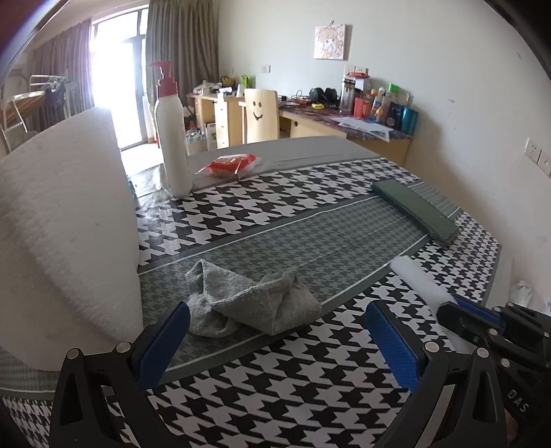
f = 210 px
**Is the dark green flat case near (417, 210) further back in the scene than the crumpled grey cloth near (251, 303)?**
Yes.

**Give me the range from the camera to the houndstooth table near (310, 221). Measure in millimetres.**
Looks like 252 millimetres.

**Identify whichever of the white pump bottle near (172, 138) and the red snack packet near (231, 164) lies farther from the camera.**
Looks like the red snack packet.

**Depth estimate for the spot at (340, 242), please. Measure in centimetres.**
That's 22.7 centimetres.

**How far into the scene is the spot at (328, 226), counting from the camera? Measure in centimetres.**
Looks like 24.6 centimetres.

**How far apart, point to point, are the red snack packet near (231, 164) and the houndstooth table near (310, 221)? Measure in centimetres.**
roughly 15.9 centimetres

